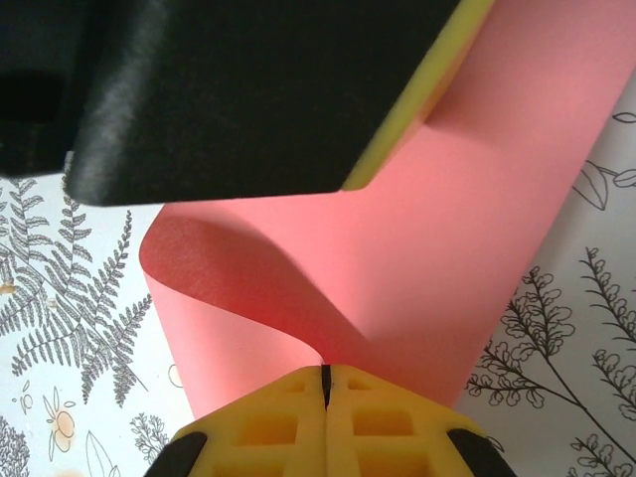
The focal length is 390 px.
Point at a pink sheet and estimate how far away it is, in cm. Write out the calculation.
Location: (394, 275)
Edges: (183, 382), (603, 122)
Apparent size = √((603 − 183)² + (382 − 122)²) = 494 px
Physical size ≈ 12.9 cm
Distance from the camera = focal length × physical size / apparent size = 390 × 12.9 / 494 = 10.2 cm
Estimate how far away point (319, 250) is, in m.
0.10
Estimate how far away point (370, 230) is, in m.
0.10
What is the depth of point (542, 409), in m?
0.09
